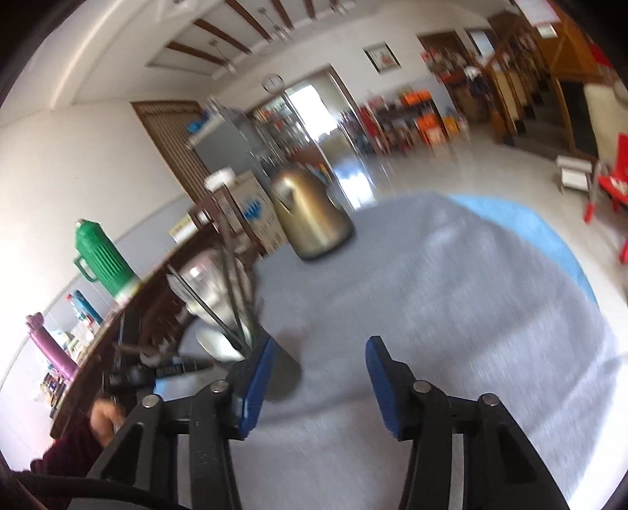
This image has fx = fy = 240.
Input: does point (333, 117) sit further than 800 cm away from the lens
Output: no
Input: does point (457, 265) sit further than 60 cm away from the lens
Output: no
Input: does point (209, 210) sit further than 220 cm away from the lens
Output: no
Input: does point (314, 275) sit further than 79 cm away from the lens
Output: no
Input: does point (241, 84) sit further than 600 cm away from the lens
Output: no
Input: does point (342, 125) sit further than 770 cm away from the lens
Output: no
